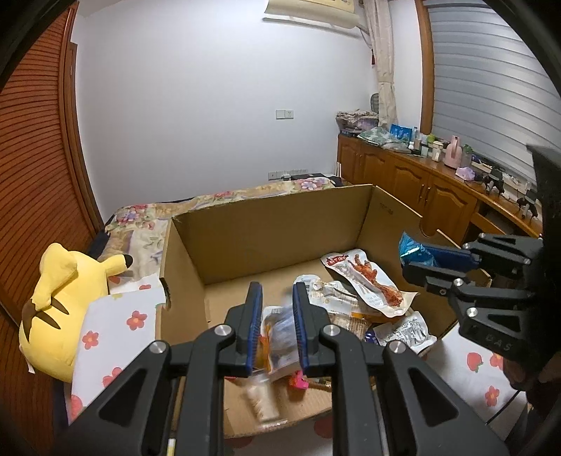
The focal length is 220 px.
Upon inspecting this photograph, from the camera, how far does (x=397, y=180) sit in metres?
1.416

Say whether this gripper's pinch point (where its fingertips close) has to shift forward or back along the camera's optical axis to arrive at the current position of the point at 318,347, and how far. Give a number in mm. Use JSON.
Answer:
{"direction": "back", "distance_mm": 59}

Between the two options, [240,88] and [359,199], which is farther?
[240,88]

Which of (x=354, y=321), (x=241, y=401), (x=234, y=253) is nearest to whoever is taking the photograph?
(x=241, y=401)

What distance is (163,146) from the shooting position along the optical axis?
1.572 m

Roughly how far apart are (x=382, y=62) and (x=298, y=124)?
1069 millimetres

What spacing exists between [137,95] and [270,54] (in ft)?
3.912

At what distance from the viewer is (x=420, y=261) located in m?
0.135

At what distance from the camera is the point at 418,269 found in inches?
5.04

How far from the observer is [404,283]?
27.2 cm

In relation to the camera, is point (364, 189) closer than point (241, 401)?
No

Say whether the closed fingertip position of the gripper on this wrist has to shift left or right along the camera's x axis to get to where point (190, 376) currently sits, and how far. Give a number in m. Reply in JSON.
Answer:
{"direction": "left", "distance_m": 0.027}

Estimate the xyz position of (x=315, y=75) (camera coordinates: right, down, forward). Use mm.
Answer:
(338, -1483, 1619)

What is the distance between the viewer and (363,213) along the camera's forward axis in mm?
341

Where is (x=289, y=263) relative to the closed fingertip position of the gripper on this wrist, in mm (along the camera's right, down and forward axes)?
(16, 14, 211)

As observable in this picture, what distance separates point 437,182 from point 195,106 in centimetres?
190.4

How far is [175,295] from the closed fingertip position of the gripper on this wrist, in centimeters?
10.5

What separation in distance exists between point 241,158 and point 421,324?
6.324 ft

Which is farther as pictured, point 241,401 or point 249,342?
point 241,401

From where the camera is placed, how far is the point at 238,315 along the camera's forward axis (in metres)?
0.090

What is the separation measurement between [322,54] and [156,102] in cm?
156.6

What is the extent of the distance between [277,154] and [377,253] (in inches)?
72.35

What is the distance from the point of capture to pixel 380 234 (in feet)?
1.027

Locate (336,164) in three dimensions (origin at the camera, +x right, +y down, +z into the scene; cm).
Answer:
(61.8, -74.0, 219.4)

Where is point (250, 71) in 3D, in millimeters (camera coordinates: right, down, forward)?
(-243, -1384, 1459)

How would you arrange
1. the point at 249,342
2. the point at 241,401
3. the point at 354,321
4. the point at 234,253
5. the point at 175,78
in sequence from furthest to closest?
the point at 175,78 → the point at 234,253 → the point at 354,321 → the point at 241,401 → the point at 249,342

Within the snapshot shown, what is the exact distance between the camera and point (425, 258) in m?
0.136
